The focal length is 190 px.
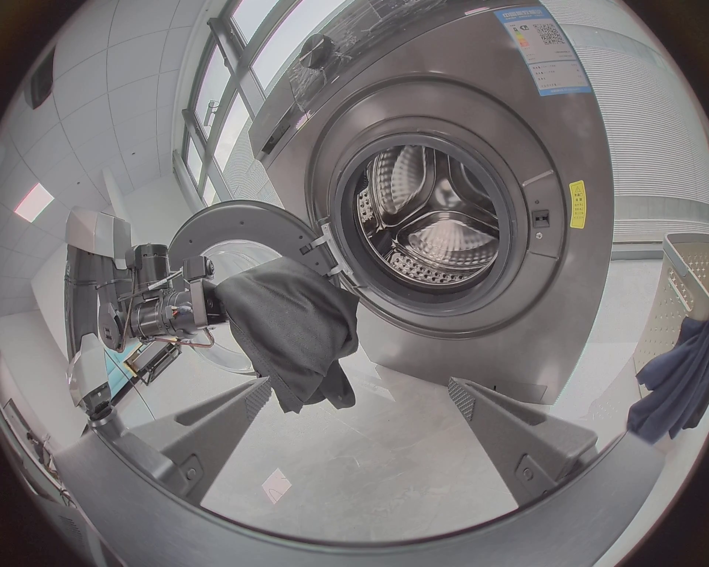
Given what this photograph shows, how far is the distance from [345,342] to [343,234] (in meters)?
0.251

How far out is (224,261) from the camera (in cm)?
36.6

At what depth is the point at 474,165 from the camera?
18.4cm

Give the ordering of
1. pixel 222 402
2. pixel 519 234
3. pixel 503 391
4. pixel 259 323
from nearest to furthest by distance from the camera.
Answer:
pixel 222 402
pixel 259 323
pixel 519 234
pixel 503 391

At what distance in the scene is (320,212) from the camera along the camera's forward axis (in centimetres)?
40.2

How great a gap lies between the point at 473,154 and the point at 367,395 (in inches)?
26.86

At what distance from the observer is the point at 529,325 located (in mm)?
240

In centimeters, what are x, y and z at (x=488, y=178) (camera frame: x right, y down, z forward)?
(15.9, -12.5, 18.2)

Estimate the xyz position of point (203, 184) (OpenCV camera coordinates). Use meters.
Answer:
(-2.385, -1.546, 2.302)

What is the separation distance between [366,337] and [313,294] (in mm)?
434

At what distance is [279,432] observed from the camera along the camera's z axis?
56.2 cm

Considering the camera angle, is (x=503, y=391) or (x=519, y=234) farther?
(x=503, y=391)

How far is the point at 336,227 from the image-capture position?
1.285 ft

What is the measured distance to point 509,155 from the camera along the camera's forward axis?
6.12 inches

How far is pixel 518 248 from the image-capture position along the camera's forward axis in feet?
0.676

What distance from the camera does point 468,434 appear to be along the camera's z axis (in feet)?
1.155

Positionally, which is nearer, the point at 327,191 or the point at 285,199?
the point at 327,191

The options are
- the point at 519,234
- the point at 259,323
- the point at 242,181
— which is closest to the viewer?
the point at 259,323

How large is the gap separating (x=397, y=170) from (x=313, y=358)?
1.869ft

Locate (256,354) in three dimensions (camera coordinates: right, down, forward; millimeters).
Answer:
(-92, 66, 160)

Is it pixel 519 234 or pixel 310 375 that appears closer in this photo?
pixel 310 375

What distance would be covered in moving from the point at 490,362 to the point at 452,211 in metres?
0.398

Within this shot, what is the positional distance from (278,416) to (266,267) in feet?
2.401
